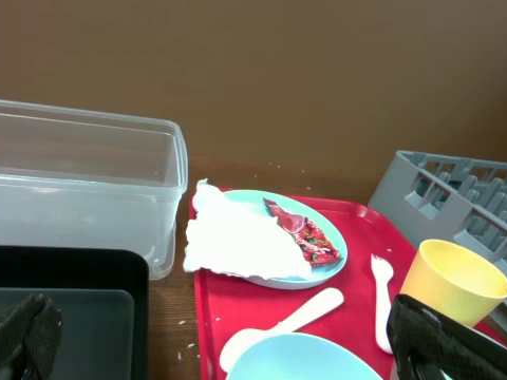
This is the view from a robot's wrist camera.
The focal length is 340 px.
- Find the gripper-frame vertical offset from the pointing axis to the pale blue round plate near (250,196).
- Down: 5.9 in.
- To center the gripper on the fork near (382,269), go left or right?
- Right.
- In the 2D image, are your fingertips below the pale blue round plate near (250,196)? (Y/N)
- Y.
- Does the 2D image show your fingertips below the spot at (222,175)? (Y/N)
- Y.
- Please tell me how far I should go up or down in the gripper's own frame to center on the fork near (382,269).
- Down: 7.5 in.
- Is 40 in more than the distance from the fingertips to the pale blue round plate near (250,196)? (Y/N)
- Y.
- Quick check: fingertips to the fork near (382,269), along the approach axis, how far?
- About 10.0 in.
